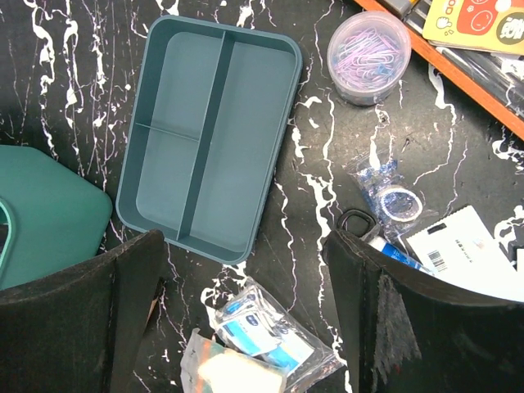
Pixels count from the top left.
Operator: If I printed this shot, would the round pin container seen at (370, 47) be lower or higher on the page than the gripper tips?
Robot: Higher.
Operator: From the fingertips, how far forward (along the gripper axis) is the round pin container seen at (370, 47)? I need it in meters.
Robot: ~0.15 meters.
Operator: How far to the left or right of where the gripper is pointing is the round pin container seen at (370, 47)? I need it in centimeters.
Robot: Right 9 centimeters.
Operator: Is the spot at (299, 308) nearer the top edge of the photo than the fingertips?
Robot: No.
